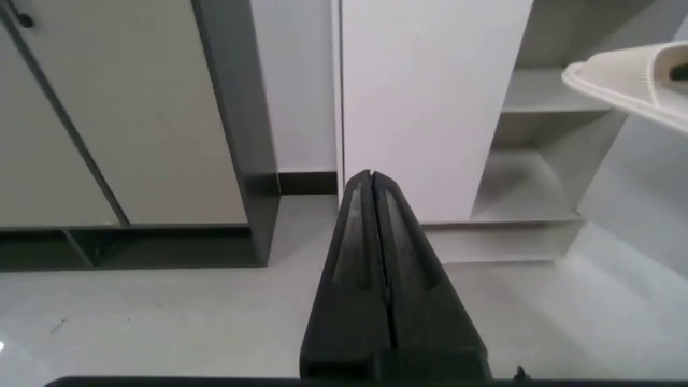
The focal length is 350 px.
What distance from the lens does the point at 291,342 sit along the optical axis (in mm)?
693

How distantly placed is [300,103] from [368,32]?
40.4 centimetres

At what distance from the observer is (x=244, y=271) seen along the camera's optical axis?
0.836 m

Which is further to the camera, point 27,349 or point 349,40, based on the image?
point 27,349

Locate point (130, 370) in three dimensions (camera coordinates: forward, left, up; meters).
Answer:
(0.647, 0.396, -0.320)

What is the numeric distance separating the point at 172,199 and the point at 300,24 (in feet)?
1.505

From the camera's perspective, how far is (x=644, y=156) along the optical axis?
0.601m

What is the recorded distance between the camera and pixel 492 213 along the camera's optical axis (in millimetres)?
755

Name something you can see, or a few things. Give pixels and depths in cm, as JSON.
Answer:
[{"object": "floor", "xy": [161, 321], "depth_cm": 73.5}]

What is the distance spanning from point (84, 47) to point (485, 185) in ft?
2.628

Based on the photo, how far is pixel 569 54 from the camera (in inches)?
30.62

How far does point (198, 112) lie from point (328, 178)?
493mm

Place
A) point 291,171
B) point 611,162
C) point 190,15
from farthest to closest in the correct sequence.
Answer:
point 291,171 → point 611,162 → point 190,15

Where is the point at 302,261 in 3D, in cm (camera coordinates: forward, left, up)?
(85.6, 9.9, -15.4)

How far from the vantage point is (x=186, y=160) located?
638 mm

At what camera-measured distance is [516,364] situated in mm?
659

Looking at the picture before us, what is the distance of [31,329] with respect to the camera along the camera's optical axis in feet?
2.389
